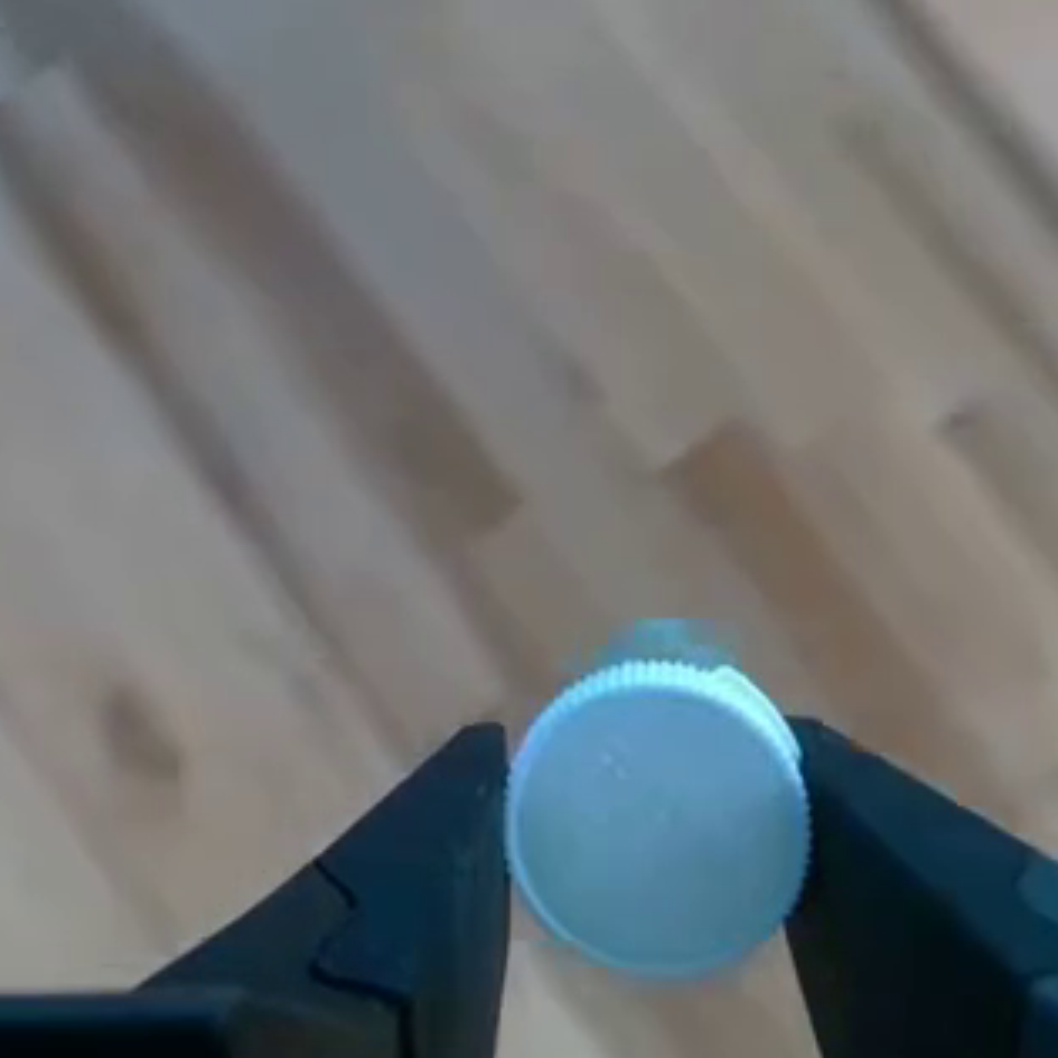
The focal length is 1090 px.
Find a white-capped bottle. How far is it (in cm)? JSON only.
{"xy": [653, 807], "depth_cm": 9.4}
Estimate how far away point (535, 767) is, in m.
0.095
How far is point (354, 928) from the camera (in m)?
0.065
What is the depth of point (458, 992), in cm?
7.5
